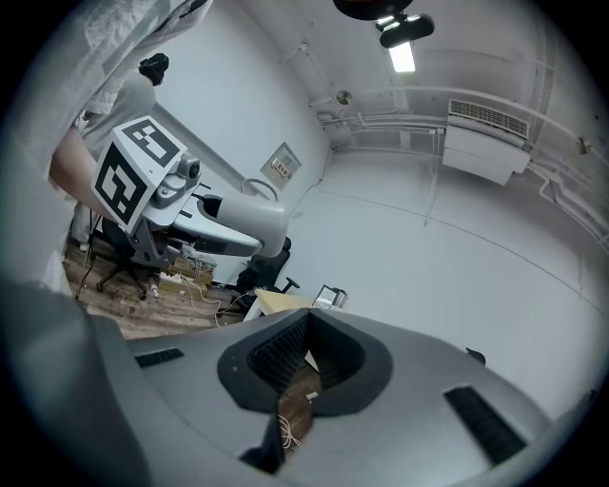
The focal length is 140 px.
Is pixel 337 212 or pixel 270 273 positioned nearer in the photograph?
pixel 270 273

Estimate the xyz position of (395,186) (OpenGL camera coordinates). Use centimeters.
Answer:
(114.4, 69.0, -159.7)

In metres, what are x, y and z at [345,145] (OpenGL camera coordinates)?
(0.679, 1.616, -2.113)

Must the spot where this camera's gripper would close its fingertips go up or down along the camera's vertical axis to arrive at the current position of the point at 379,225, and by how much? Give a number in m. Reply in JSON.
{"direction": "up", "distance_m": 0.227}

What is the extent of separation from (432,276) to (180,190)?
167.0 centimetres

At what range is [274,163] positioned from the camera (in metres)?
1.720

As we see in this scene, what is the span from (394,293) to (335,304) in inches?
23.57

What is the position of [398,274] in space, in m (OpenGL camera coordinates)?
(0.911, -0.329, -1.254)

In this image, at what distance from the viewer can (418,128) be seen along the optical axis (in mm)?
1218

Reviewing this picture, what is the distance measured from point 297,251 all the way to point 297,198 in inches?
32.85

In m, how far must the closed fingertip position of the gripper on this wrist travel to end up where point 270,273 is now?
1.662

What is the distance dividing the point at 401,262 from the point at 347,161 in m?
1.832

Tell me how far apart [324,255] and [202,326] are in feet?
4.876

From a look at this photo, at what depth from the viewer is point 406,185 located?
1.519 metres

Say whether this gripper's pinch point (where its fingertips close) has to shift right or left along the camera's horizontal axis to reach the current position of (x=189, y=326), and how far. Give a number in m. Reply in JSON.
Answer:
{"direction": "left", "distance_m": 0.941}

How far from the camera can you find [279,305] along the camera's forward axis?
731 mm

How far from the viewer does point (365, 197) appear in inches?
69.79

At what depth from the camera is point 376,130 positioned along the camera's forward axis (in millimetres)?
1590

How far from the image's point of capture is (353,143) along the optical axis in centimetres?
200.7

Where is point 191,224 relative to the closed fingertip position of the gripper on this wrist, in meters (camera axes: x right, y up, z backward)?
(-0.107, 0.070, -0.016)

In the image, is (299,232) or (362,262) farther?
(299,232)

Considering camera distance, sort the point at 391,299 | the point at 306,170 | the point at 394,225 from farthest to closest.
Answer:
the point at 306,170, the point at 394,225, the point at 391,299

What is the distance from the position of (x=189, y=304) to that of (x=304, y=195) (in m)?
2.091

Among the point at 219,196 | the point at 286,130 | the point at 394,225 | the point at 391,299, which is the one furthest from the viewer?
the point at 286,130

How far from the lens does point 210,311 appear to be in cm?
121.0

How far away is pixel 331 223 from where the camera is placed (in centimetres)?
189.7

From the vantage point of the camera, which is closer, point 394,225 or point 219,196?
point 219,196
